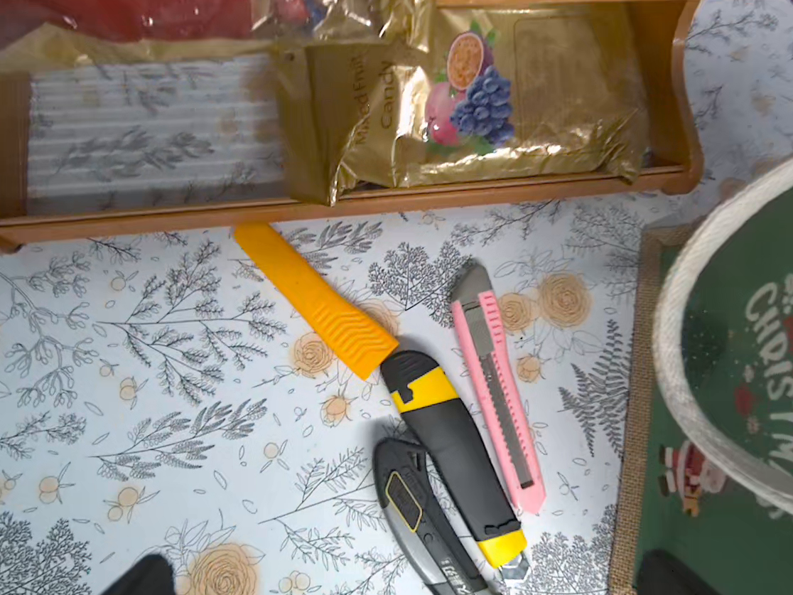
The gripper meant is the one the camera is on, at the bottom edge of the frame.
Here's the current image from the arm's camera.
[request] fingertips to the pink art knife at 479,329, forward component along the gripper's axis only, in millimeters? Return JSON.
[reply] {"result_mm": 226}
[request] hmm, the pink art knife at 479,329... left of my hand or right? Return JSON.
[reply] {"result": "right"}
